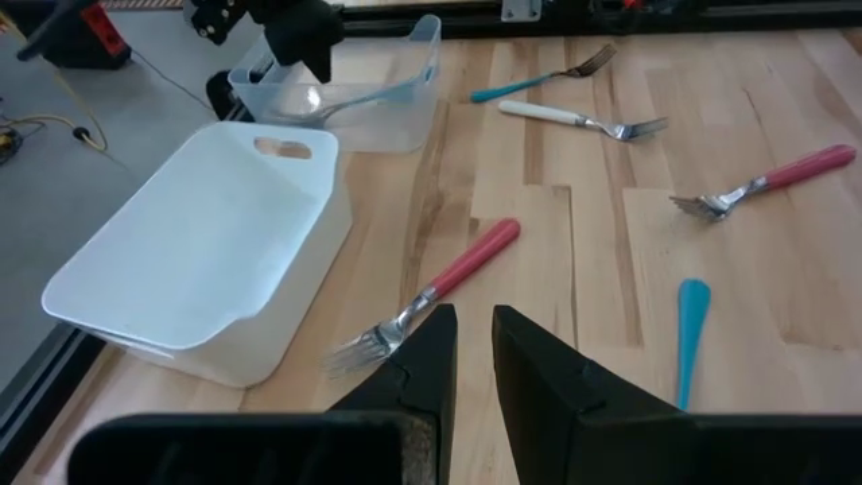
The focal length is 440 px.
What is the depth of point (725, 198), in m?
0.357
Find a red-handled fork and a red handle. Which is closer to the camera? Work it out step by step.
Red-handled fork: pixel (375, 344), depth ≈ 31.3 cm
Red handle: pixel (504, 233), depth ≈ 35.8 cm
Compare the depths: 31.3 < 35.8
Answer: red-handled fork
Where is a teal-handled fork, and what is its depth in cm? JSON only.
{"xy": [597, 61], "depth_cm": 50.8}
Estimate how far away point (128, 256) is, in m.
0.314
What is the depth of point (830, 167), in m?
0.368
